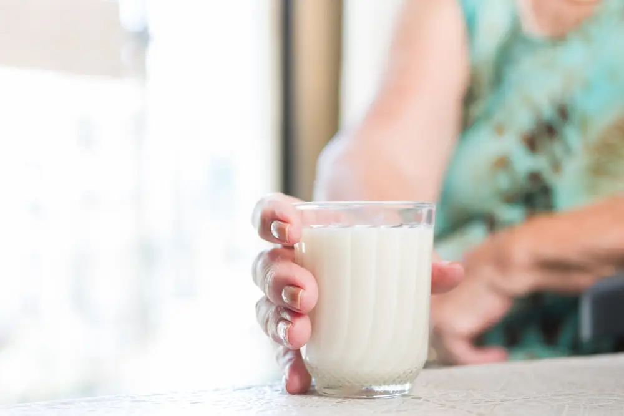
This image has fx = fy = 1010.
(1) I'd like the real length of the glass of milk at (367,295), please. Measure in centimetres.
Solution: 9.4 centimetres
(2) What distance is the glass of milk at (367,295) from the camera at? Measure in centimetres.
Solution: 48.8 centimetres
